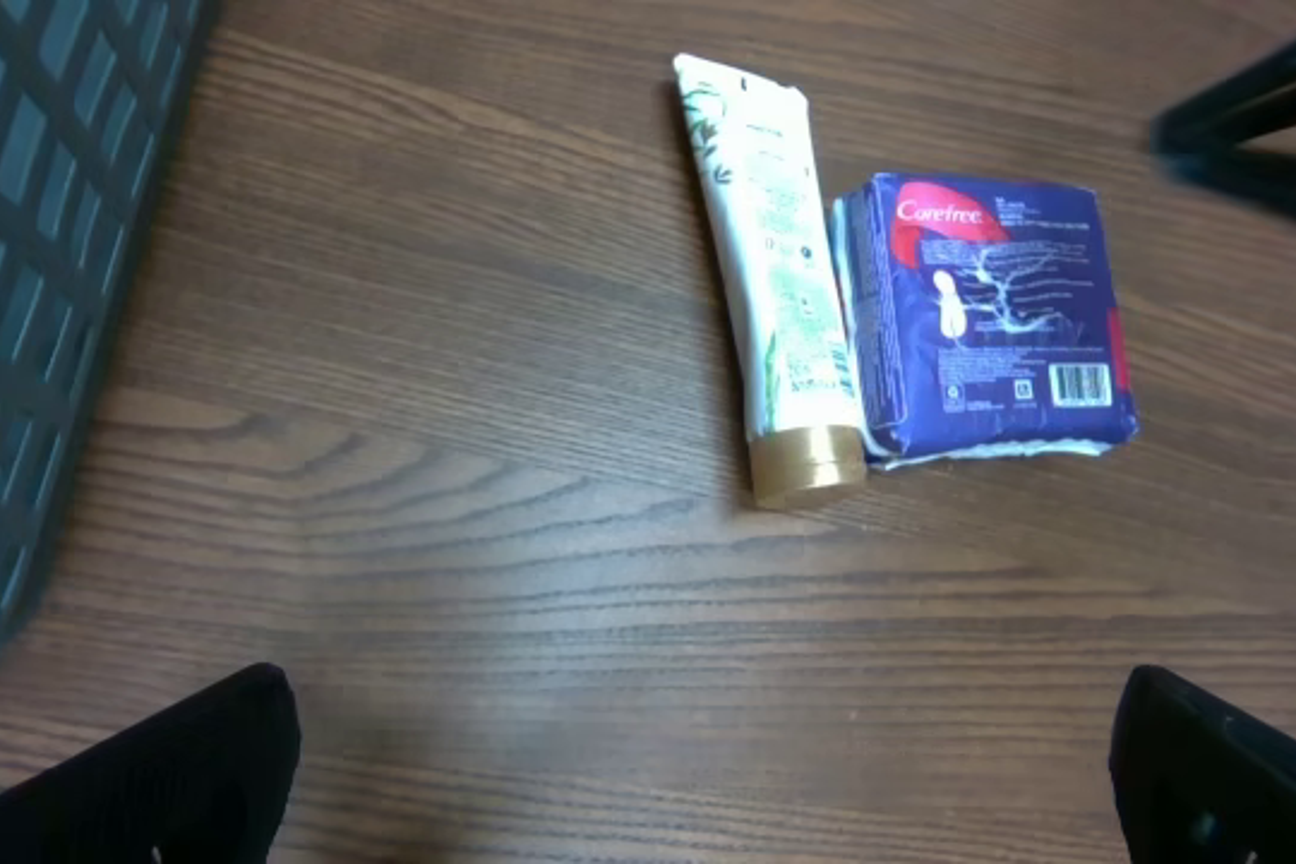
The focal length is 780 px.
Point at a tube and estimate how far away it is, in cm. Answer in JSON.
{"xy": [745, 111], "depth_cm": 35.8}
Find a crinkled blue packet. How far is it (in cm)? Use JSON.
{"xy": [973, 265], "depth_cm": 33.9}
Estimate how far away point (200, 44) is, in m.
0.32
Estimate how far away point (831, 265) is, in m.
0.35
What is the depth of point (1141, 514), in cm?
40.2
